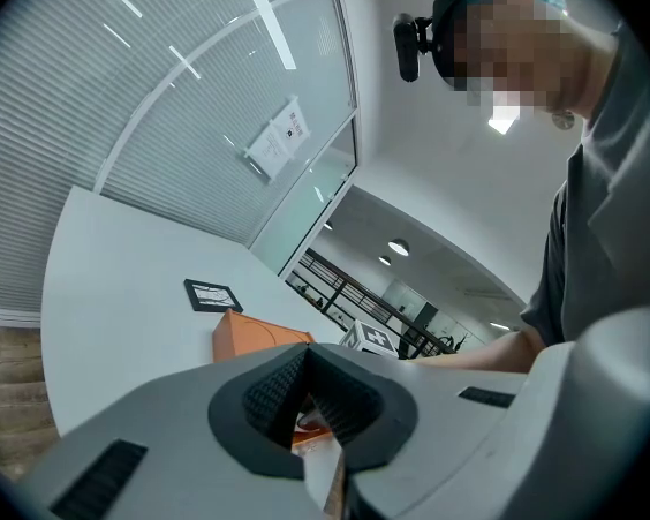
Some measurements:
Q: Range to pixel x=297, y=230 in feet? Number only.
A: 6.8
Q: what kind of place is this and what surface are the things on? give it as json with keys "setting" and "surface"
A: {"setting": "indoor office-like room with glass partitions", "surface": "white tabletop"}
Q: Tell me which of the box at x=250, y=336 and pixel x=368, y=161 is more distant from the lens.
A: pixel x=368, y=161
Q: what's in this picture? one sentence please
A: a tilted wide-angle view past a grey gripper with black fingers shows an orange box, a white box with a cross on it and a small black-framed item on a white table, with a person in a dark shirt on the right.
